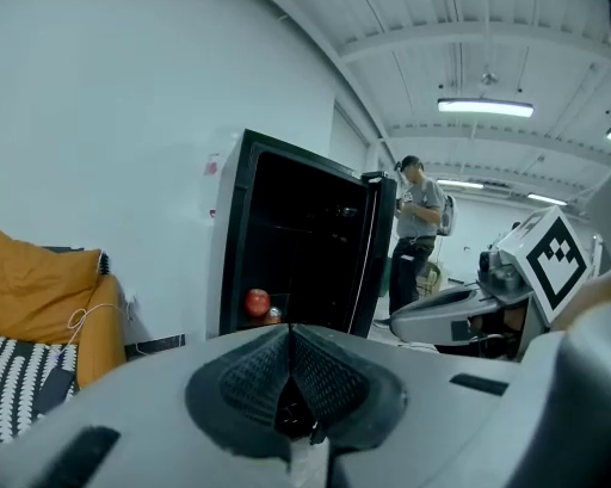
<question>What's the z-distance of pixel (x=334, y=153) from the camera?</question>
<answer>219.5 centimeters</answer>
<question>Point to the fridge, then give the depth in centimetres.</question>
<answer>(x=300, y=244), 69.1 centimeters</answer>
